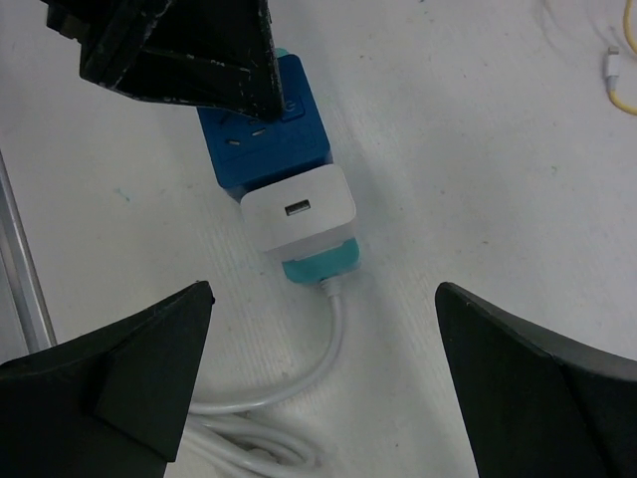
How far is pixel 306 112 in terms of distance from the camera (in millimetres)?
193

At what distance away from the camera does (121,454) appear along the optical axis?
8.7 cm

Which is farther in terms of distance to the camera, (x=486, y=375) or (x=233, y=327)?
(x=233, y=327)

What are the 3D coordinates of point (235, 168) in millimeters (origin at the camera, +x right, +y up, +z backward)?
(-44, 37, -191)

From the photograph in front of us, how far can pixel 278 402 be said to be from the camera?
259 millimetres

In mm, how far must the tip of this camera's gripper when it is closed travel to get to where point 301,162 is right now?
71

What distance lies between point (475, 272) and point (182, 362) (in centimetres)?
20.2

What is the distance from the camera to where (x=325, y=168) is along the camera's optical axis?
19.2 centimetres

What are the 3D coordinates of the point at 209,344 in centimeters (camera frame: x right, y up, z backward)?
(-8.1, -6.9, -27.2)

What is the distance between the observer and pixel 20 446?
6.1 centimetres

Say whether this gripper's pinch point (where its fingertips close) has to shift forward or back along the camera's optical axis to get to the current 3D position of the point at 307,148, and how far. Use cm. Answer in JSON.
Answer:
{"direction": "forward", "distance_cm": 4.0}

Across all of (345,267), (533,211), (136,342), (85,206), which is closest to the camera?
(136,342)

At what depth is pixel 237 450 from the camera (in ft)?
0.768

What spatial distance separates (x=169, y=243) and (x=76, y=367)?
225 mm

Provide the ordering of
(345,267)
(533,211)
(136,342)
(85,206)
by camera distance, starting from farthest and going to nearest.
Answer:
(85,206) → (533,211) → (345,267) → (136,342)

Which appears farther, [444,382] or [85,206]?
[85,206]

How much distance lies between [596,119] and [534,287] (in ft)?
0.413

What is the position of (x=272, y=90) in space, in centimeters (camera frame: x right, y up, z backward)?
(-2.4, 6.8, -17.1)

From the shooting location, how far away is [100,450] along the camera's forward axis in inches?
3.09

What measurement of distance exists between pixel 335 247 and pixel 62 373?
6.45 inches

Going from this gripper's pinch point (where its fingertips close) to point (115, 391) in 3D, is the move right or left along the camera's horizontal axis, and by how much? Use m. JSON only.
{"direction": "left", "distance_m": 0.044}

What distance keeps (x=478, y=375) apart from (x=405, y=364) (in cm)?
15.4

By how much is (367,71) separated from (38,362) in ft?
0.904

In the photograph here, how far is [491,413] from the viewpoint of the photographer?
102 mm

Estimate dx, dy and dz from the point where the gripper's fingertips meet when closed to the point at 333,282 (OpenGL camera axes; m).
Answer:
(0.006, -0.007, -0.119)

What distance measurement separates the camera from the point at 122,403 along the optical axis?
87mm

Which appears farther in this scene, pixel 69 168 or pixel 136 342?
pixel 69 168
